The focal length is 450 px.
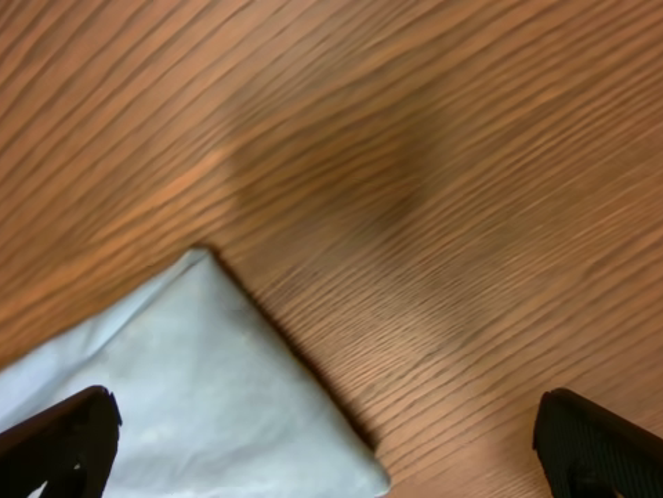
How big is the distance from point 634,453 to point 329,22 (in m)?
0.20

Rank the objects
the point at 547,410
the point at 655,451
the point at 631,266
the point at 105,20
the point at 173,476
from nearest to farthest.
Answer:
the point at 655,451 < the point at 547,410 < the point at 105,20 < the point at 631,266 < the point at 173,476

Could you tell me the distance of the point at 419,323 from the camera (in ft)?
0.86

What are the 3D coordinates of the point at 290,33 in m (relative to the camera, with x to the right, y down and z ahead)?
(-0.019, -0.102, 0.210)

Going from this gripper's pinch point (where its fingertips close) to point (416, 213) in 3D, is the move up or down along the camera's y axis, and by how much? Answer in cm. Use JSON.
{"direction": "up", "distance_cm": 5.3}

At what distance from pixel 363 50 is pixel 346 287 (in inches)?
4.83

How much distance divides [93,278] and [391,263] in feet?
0.54

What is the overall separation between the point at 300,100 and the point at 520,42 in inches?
4.31

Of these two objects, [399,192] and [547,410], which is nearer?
[547,410]

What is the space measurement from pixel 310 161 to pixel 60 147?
4.99 inches

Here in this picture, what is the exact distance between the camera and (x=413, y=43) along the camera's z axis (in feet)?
0.70

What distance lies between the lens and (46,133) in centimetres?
22.1

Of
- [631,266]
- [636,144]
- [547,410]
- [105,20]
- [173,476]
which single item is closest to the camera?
[547,410]

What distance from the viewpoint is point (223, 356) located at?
260mm

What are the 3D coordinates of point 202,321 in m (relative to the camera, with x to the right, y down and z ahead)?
(-0.073, 0.041, 0.253)

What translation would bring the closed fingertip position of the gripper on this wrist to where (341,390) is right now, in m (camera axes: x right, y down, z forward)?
(0.008, 0.052, 0.180)

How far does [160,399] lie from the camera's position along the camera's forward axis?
268 mm

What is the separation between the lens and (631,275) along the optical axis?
25.6 cm

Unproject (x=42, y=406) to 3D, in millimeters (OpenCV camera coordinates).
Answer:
(-175, 95, 266)

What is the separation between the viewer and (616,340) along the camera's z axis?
0.27 metres

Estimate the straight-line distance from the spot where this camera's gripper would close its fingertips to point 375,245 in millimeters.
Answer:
157

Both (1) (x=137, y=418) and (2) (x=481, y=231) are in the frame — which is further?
(1) (x=137, y=418)

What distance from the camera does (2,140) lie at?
0.22 m

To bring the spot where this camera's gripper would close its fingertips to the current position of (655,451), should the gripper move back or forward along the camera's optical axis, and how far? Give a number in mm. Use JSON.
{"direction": "back", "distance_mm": 29}

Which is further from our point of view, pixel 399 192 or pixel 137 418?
pixel 137 418

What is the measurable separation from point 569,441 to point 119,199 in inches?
8.83

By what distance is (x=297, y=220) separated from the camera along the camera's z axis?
0.24 m
